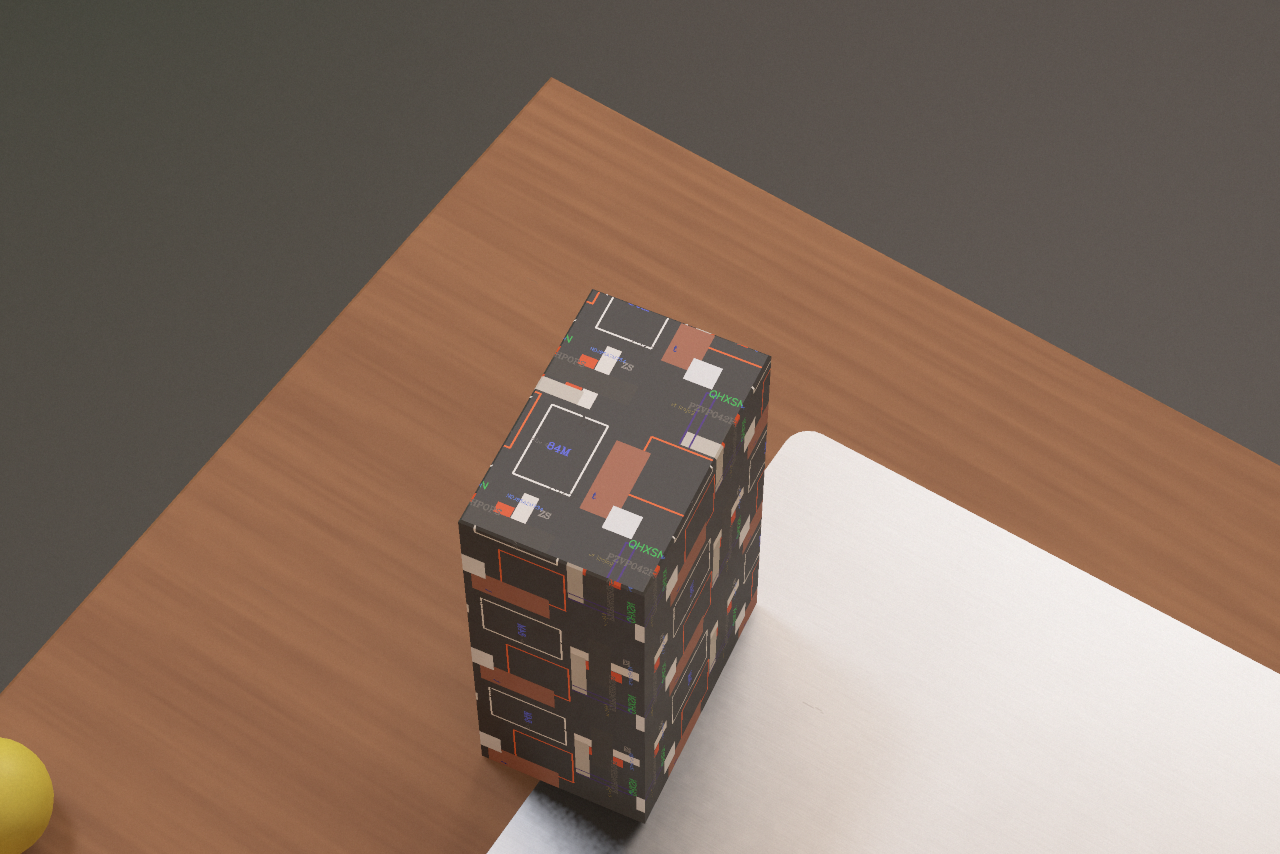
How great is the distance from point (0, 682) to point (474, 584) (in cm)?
91.1

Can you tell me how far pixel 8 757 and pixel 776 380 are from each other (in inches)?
12.76

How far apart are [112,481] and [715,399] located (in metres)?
0.991

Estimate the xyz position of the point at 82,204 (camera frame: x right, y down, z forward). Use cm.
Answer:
(-36.7, -14.6, 201.3)

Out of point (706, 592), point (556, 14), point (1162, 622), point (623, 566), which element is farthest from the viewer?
point (556, 14)

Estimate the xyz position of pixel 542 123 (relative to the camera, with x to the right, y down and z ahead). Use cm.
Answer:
(-3.9, -12.3, 123.8)

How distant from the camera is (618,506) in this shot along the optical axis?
3.114ft

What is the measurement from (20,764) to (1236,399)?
3.516ft

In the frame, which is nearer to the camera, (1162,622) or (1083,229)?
(1162,622)

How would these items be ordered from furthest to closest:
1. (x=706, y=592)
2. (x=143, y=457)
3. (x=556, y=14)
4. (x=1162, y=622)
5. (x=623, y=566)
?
(x=556, y=14), (x=143, y=457), (x=1162, y=622), (x=706, y=592), (x=623, y=566)

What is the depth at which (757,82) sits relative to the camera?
2067mm

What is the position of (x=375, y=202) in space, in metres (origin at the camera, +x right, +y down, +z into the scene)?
(-0.174, -0.148, 2.013)

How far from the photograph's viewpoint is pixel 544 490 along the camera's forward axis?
95.2 cm

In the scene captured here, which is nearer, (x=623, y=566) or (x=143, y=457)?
(x=623, y=566)

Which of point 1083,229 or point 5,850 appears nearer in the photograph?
point 5,850

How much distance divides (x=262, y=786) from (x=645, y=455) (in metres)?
0.214

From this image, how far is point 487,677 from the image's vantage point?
1028 mm

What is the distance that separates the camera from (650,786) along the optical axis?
105.2 centimetres

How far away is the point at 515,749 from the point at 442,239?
0.236 metres

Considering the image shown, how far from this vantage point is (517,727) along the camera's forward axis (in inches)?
41.32

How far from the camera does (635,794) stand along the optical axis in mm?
1051

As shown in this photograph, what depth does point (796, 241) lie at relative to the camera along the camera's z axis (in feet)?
3.954

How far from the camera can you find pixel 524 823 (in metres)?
1.068
